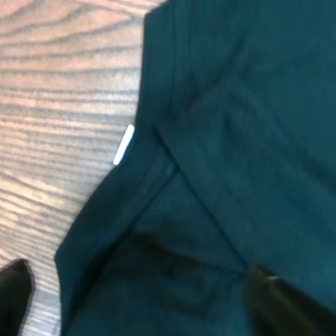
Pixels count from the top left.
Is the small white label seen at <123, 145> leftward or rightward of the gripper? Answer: Easy: left.
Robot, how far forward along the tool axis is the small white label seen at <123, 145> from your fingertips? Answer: 0.114 metres along the approach axis.
